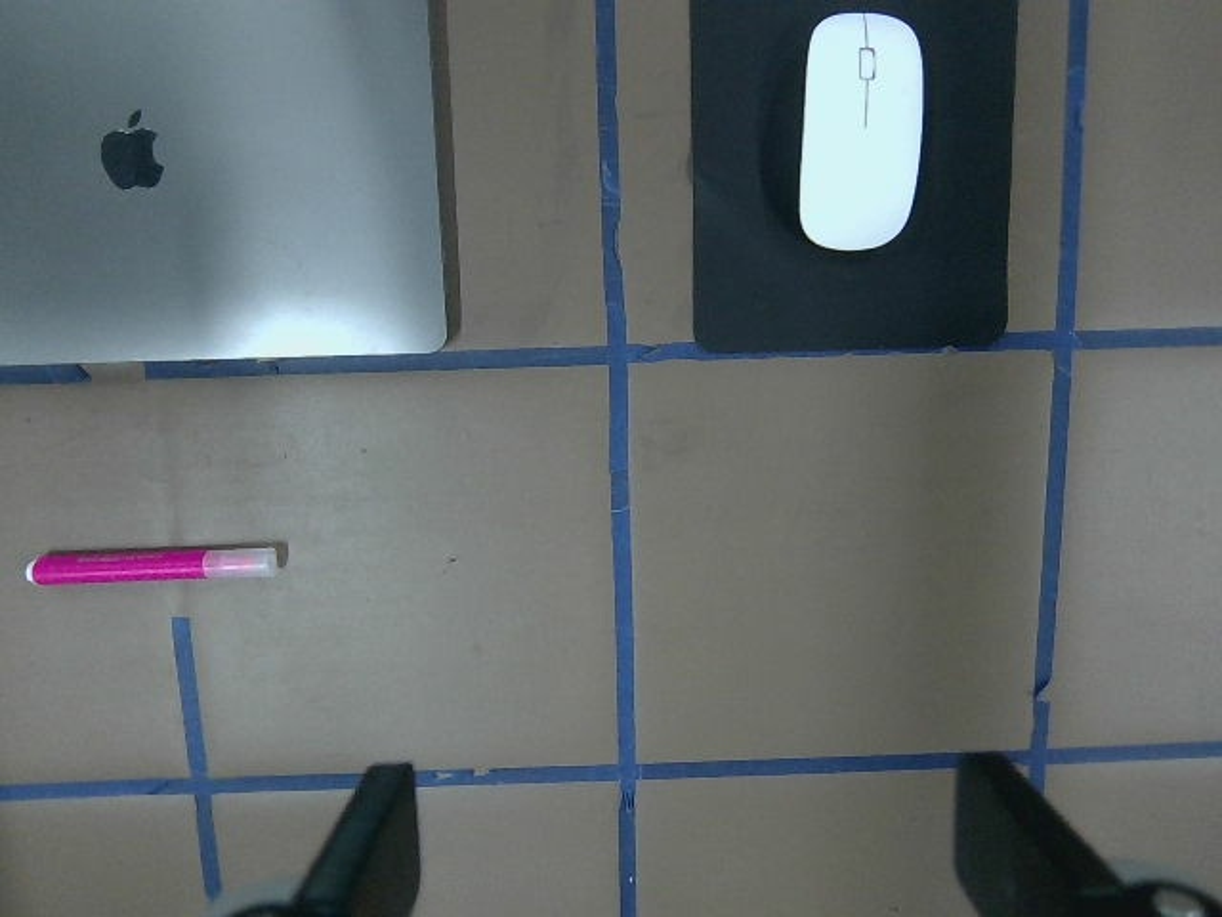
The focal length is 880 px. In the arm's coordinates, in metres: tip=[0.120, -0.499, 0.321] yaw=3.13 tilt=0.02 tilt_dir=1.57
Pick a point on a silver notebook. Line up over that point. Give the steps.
Silver notebook: at (218, 163)
Going straight down, the gripper lands at: (639, 498)
Gap right in the picture ≈ -0.209 m
Gap up in the picture ≈ 0.178 m
Picture right, in the arm's axes = (cos(yaw), sin(yaw)) = (cos(3.13), sin(3.13)) = (-1.000, 0.012)
Picture up, in the arm's axes = (-sin(yaw), cos(yaw)) = (-0.012, -1.000)
Move = gap right × picture right + gap up × picture up = -0.209 × (-1.000, 0.012) + 0.178 × (-0.012, -1.000) = (0.207, -0.181) m
Goal = tip + move = (0.120, -0.499) + (0.207, -0.181) = (0.327, -0.680) m
Length of the move = √(0.207² + (-0.181)²) = 0.275 m
Already lined up (within 0.02 m)? 0.275 ≥ 0.02, so no
